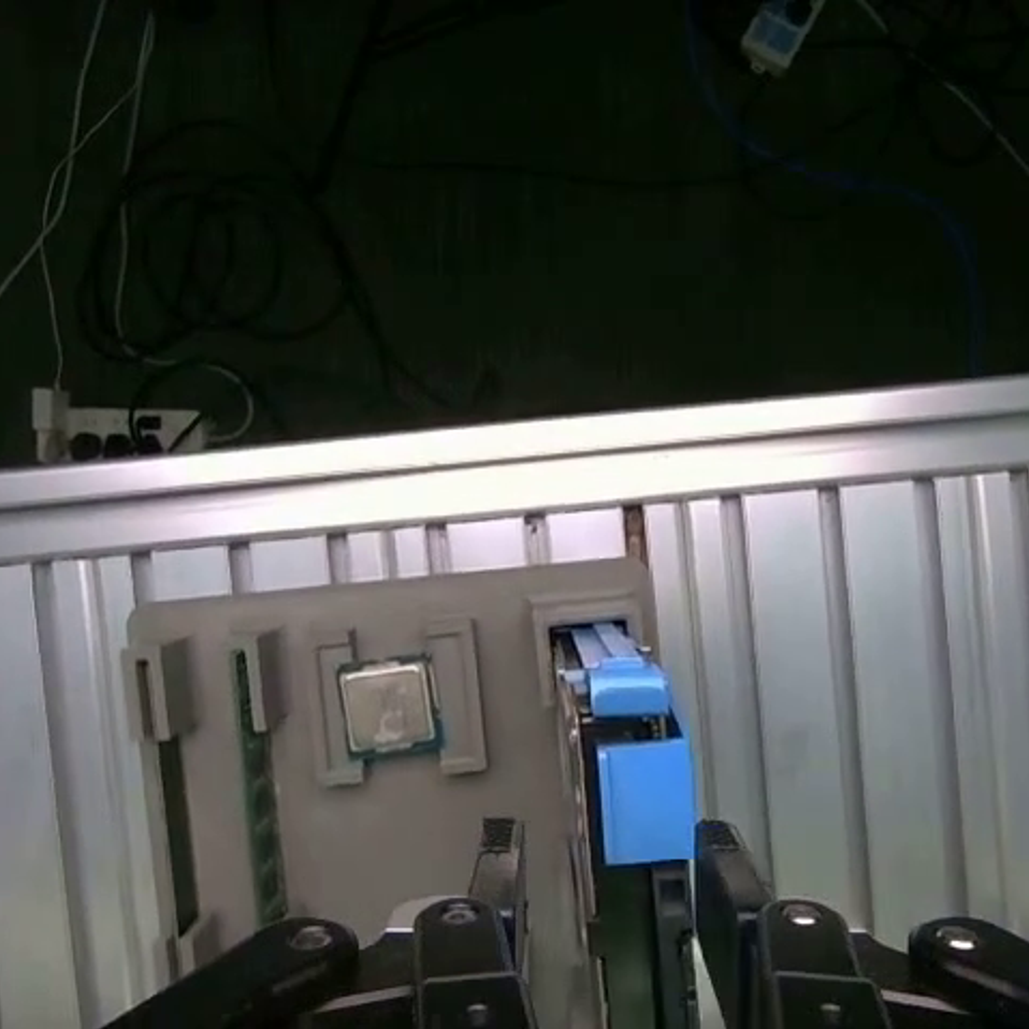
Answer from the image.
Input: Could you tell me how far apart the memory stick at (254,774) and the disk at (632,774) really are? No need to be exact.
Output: Best guess: 189 millimeters.
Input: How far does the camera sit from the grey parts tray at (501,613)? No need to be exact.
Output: Estimated at 333 millimeters.
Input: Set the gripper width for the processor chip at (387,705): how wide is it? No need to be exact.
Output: About 36 millimeters, judging by the image.
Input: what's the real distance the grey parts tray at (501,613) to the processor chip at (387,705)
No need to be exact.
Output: Looks like 55 millimeters.
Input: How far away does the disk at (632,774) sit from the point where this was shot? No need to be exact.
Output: 184 millimeters.
